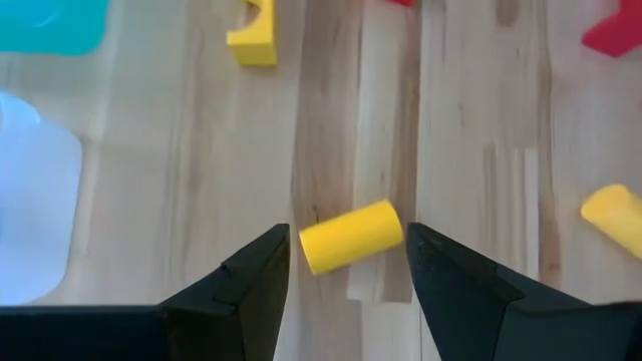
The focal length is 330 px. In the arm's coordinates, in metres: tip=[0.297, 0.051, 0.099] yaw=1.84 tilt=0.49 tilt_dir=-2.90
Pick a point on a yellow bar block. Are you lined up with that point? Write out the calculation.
Yellow bar block: pixel (353, 236)
Spot straight below the gripper: (339, 235)
Error right in the picture ≈ 0.008 m
Error up in the picture ≈ 0.000 m
Picture right, in the arm's axes = (cos(yaw), sin(yaw)) = (cos(1.84), sin(1.84)) = (-0.266, 0.964)
Picture up, in the arm's axes = (-sin(yaw), cos(yaw)) = (-0.964, -0.266)
Move = error right × picture right + error up × picture up = 0.008 × (-0.266, 0.964) + 0.000 × (-0.964, -0.266) = (-0.002, 0.008) m
Target = tip + move = (0.297, 0.051) + (-0.002, 0.008) = (0.295, 0.059) m
Distance to move = √((-0.002)² + 0.008²) = 0.008 m
Lined up (within 0.02 m)? 0.008 < 0.02, so yes
